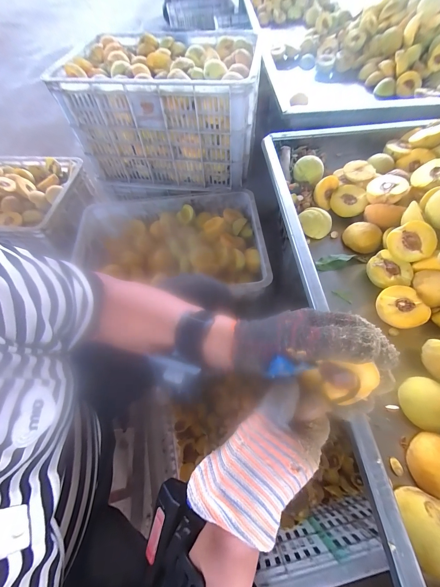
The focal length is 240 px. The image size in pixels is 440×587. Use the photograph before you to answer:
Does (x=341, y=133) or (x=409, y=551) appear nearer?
(x=409, y=551)

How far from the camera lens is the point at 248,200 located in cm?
77.6

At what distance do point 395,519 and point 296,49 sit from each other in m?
1.516

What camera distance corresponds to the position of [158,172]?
810 millimetres

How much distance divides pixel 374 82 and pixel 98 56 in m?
0.908

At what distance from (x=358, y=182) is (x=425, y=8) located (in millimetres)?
814

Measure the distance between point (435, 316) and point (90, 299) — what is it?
50.3 centimetres

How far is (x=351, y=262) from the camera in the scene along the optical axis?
1.498 ft

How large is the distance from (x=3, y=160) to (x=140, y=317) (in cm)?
114.8

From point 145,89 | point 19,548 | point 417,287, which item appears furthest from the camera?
point 145,89

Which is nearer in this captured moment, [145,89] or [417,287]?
[417,287]

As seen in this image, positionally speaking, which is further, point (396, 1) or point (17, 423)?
point (396, 1)

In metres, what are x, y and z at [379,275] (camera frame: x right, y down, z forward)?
(0.263, -0.030, 0.393)

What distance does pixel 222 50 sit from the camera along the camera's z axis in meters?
0.747

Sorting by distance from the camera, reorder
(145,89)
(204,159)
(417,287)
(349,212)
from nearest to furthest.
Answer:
(417,287) → (349,212) → (145,89) → (204,159)

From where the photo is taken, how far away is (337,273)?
0.440 m

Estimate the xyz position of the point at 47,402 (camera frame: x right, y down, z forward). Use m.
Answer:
(-0.159, 0.101, 0.220)

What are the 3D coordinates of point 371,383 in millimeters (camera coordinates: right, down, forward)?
(128, 77, 202)

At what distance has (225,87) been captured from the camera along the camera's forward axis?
0.558m

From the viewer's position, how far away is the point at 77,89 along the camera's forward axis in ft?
1.986

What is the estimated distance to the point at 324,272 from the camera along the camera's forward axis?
439mm

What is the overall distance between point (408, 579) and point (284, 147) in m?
0.696

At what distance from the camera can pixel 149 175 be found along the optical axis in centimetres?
82.1
